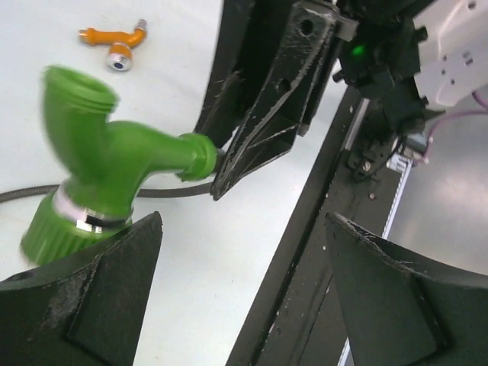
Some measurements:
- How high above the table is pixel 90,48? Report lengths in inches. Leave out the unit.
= 0.0
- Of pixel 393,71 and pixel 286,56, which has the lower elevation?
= pixel 393,71
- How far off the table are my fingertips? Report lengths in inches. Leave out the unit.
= 13.5
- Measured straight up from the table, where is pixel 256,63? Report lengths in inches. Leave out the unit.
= 12.6
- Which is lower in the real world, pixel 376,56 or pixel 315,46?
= pixel 376,56
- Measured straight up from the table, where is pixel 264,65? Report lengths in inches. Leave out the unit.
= 12.7
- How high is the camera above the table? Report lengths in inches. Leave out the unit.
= 19.3
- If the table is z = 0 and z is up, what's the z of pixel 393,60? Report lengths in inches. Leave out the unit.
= 11.2
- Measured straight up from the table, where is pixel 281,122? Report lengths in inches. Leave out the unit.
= 12.1
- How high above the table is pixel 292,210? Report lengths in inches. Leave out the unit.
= 0.0
